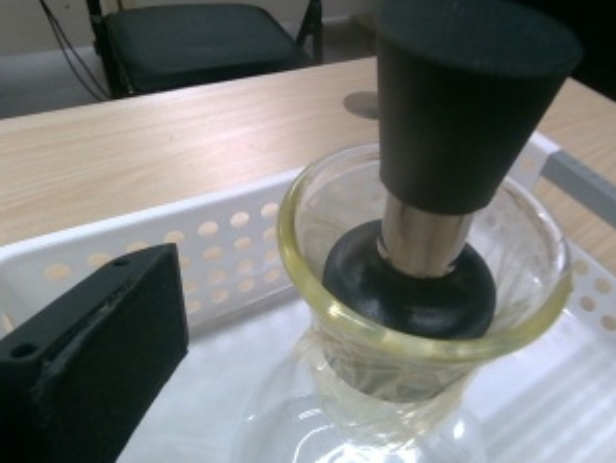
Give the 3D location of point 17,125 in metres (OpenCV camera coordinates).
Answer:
(-0.210, -0.077, 0.351)

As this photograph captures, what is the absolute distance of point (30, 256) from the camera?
16.7 cm

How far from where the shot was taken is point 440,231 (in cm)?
7.1

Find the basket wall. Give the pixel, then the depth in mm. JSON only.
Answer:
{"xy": [73, 252], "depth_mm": 174}

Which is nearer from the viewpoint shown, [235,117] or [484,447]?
[484,447]

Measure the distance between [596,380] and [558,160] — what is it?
0.11 metres

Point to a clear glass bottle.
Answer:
(393, 378)

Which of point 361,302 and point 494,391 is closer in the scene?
point 361,302

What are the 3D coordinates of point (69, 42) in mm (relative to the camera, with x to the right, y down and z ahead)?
(-662, -529, 1329)

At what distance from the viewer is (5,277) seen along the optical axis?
16.4cm

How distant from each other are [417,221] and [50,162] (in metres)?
0.32

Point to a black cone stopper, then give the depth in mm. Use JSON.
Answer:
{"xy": [467, 94], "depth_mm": 49}

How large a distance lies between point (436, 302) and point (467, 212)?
0.02 metres

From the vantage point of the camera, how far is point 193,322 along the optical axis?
0.23m

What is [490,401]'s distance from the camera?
0.21 m

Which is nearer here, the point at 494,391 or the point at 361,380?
the point at 361,380

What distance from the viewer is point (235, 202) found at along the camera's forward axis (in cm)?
19.3

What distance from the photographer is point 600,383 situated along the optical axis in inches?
8.32

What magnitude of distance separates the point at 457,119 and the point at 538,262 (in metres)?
0.04

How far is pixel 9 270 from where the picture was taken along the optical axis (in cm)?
16.5
